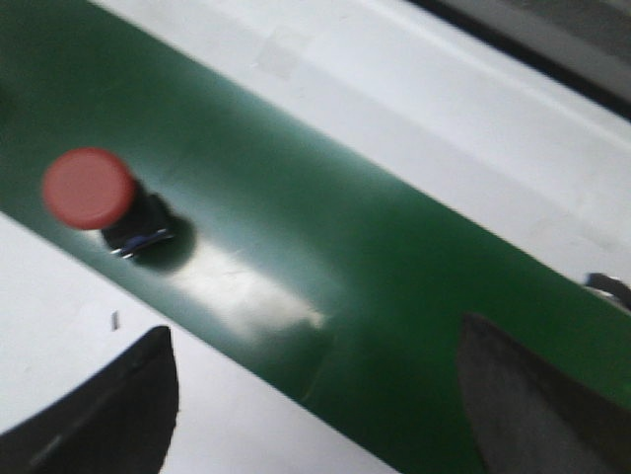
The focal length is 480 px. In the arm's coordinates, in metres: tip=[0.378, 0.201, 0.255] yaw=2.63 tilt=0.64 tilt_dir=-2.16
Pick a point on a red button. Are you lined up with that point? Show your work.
Red button: pixel (89, 183)
Going straight down, the gripper lands at: (307, 363)
Offset right in the image ≈ -0.078 m
Offset up in the image ≈ 0.062 m
Image right, in the arm's axes = (cos(yaw), sin(yaw)) = (cos(2.63), sin(2.63)) = (-0.872, 0.490)
Image up, in the arm's axes = (-sin(yaw), cos(yaw)) = (-0.490, -0.872)
Move = offset right × image right + offset up × image up = -0.078 × (-0.872, 0.490) + 0.062 × (-0.490, -0.872) = (0.038, -0.092) m
Target = tip + move = (0.378, 0.201) + (0.038, -0.092) = (0.416, 0.109) m
Distance to move = √(0.038² + (-0.092)²) = 0.100 m
Lined up (within 0.02 m)? 0.100 ≥ 0.02, so no
